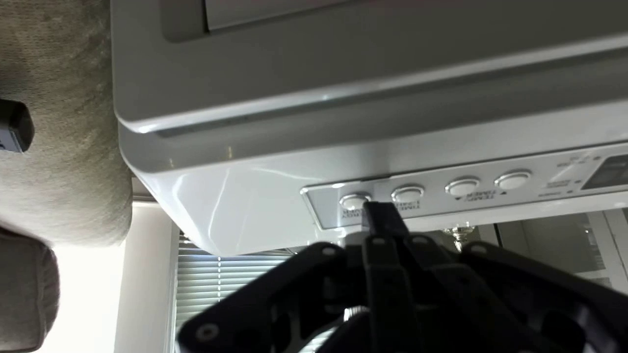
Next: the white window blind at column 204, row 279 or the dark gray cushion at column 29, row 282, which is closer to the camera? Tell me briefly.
The dark gray cushion is closer to the camera.
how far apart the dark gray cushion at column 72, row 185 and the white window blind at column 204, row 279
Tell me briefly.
About 735 millimetres.
